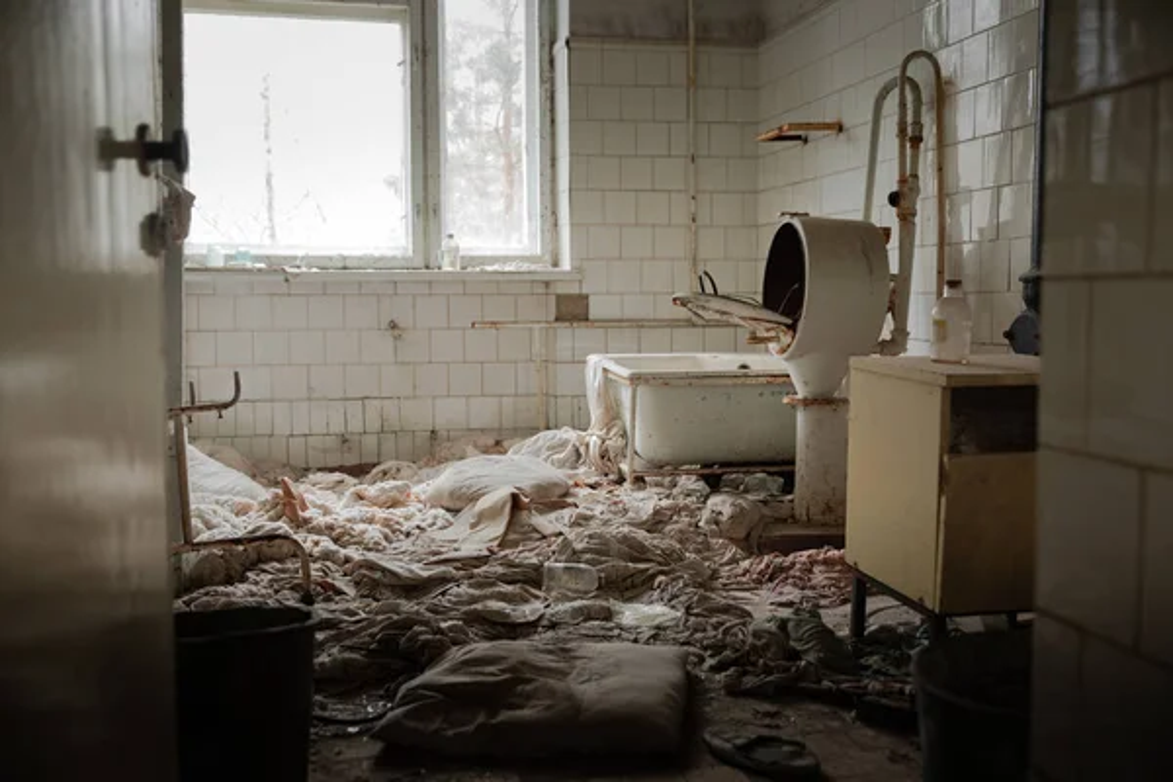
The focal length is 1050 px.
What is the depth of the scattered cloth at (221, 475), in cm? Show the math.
Edge pixels: (186, 450), (269, 496)
Actual span ≈ 42.8 cm
Span in the image = √((269 - 186)² + (496 - 450)²) = 95 px
Distance from the camera = focal length × actual span / span in the image = 1050 × 42.8 / 95 = 473.1 cm
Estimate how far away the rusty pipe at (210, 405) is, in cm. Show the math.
Edge pixels: (168, 410), (241, 392)
Actual span ≈ 21.6 cm
Span in the image = √((241 - 168)² + (410 - 392)²) = 75 px
Distance from the camera = focal length × actual span / span in the image = 1050 × 21.6 / 75 = 302.4 cm
